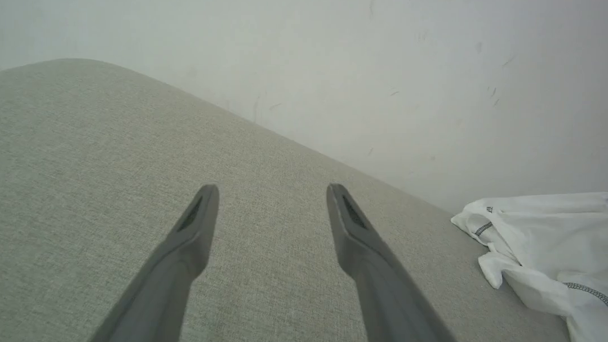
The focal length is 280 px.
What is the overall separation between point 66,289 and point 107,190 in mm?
79

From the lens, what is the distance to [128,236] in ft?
0.598

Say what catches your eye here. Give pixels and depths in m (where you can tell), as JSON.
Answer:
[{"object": "shirt", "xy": [555, 239]}, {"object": "pale wall", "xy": [318, 41], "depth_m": 0.490}]

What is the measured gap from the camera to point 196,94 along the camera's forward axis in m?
0.553

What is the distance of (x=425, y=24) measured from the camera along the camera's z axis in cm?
46.7

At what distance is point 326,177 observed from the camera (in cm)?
37.3

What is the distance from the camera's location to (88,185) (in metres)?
0.198

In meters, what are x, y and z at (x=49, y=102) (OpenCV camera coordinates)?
(-0.262, -0.069, 0.256)

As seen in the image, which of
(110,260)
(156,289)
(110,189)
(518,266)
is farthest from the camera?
(518,266)

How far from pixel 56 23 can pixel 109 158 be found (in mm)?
498

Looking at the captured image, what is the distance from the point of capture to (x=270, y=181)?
30.2 centimetres

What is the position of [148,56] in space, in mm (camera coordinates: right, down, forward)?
(-309, -227, 514)

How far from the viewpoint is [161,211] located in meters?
0.209

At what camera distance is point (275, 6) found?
0.460m

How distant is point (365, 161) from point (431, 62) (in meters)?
0.230

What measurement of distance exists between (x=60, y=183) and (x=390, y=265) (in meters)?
0.233

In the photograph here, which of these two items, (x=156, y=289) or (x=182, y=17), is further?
(x=182, y=17)

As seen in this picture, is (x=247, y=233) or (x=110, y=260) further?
(x=247, y=233)
